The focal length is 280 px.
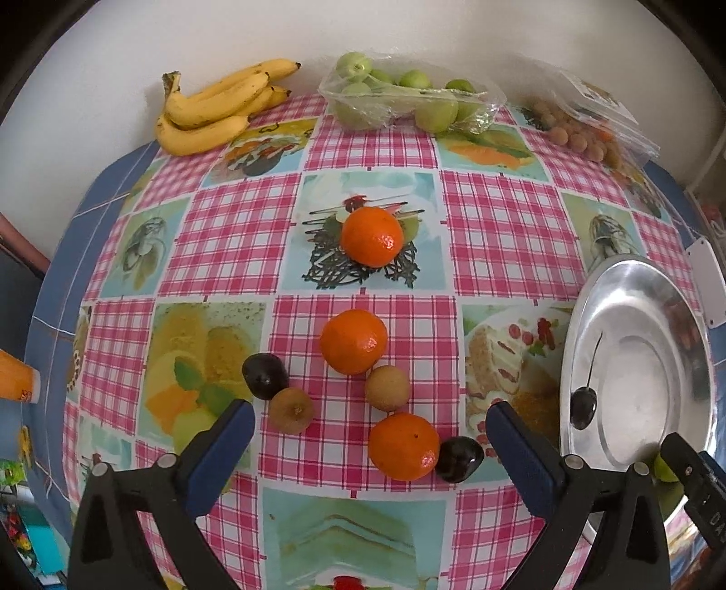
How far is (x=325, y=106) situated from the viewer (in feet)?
0.913

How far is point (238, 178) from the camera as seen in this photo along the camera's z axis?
233 mm

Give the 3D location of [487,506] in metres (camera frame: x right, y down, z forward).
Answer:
(0.072, 0.114, 0.130)

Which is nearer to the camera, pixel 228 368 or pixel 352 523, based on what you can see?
pixel 352 523

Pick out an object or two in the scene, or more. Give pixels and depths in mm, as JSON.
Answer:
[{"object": "checked tablecloth", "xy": [218, 236], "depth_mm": 211}, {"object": "dark plum", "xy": [264, 376], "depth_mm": 145}, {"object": "cherry", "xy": [583, 406], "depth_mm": 126}, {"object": "brown fruit", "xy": [291, 409], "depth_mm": 139}, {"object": "bananas", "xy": [213, 109], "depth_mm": 224}, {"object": "steel bowl", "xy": [590, 291], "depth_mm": 137}]

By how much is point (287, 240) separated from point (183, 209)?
0.475 ft

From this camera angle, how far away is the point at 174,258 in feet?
0.685

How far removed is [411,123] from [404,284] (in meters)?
0.178

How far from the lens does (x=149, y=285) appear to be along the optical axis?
201 mm

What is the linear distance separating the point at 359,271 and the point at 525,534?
0.216m

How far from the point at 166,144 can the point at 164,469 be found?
0.405 m

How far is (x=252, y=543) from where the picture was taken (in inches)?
5.01

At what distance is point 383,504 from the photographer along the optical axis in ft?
0.448

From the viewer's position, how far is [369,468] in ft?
0.477

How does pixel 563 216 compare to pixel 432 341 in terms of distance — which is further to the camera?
pixel 563 216

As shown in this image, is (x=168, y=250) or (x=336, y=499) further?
(x=168, y=250)

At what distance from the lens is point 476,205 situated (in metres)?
0.201

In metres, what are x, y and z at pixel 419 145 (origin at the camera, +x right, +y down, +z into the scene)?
(0.050, -0.168, 0.229)
